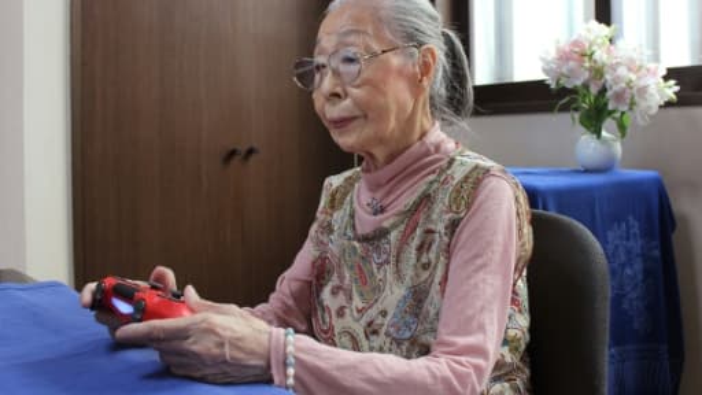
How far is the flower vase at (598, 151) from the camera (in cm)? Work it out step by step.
Opposite edges: (575, 151), (621, 151)
Physical size ≈ 13.3 cm
Size in pixels = 621 − 575 = 46 px
Focal length ≈ 750 px
Depth = focal length × physical size / size in pixels = 750 × 13.3 / 46 = 216.8 cm
